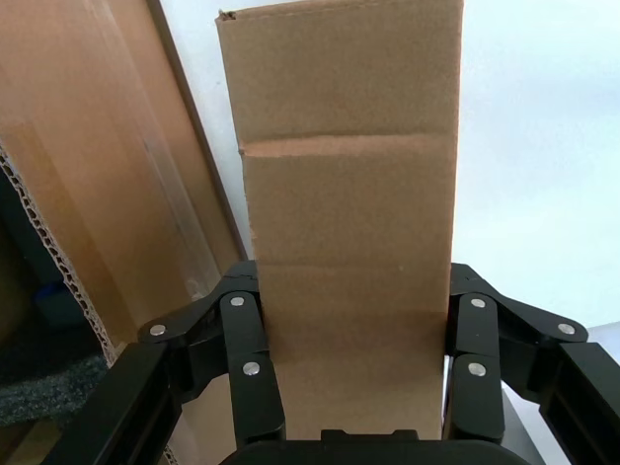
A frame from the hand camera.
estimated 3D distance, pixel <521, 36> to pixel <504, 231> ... 154 mm
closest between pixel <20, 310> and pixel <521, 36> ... pixel <521, 36>
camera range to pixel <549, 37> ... 299 mm
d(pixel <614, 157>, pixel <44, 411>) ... 541 mm
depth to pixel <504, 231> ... 367 mm
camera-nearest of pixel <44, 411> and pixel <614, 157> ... pixel <614, 157>
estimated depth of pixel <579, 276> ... 388 mm
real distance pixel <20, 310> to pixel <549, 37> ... 552 mm
